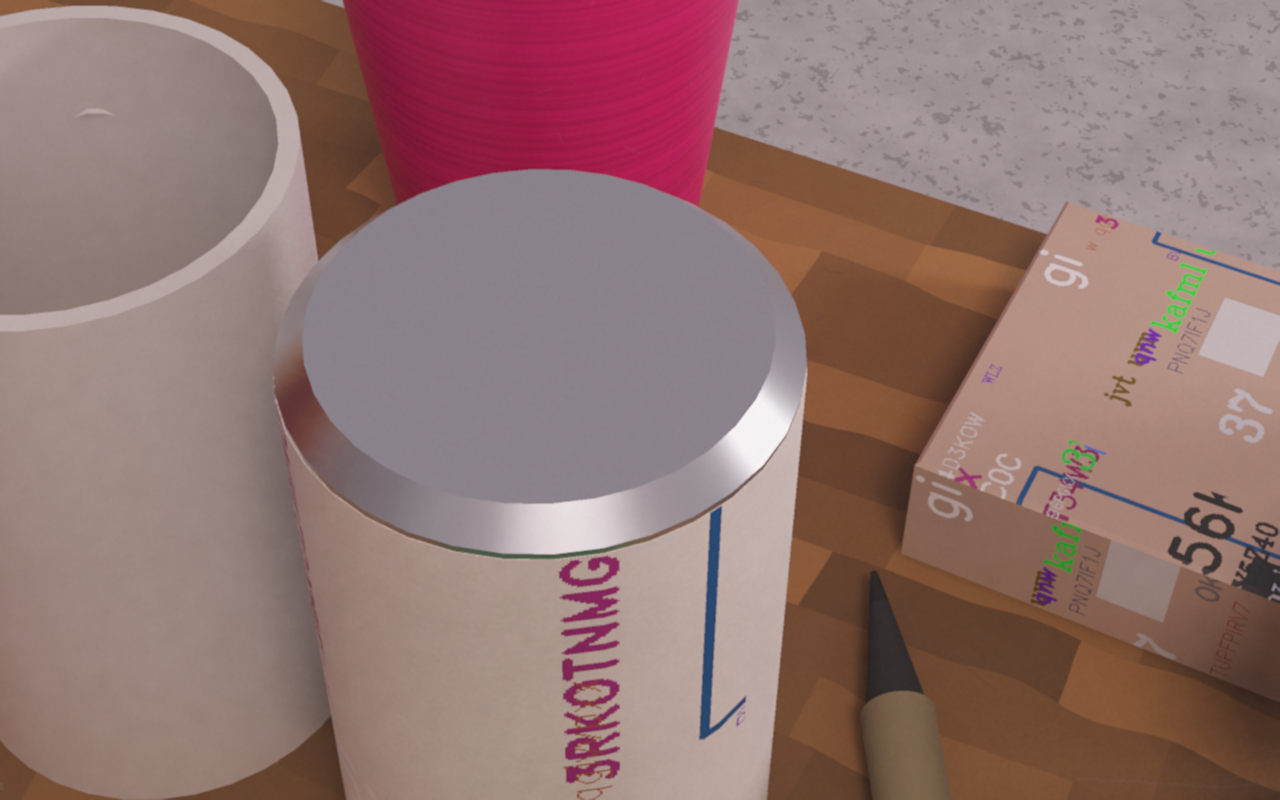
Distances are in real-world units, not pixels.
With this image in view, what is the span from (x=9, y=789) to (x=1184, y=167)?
1432 mm

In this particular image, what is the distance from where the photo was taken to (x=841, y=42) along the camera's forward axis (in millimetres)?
1761

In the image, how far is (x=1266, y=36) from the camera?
1.771 m

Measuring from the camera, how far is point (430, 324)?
25.4cm

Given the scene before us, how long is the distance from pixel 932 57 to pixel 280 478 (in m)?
1.496

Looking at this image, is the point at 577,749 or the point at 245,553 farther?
the point at 245,553

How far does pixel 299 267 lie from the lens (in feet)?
0.979

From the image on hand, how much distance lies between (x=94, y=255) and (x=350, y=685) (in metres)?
0.110

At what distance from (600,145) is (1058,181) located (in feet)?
4.318

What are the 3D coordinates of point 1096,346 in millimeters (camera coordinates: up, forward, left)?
(10, 387, -85)

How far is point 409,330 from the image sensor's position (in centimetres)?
25.4

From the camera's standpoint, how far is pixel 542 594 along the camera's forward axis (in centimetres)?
24.0

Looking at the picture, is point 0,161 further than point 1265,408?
No

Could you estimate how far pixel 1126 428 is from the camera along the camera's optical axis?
37.3 centimetres

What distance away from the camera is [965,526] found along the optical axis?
0.372 meters

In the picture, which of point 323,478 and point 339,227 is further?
point 339,227

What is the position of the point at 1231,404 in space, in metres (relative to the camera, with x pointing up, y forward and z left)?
(-0.001, 0.377, -0.107)
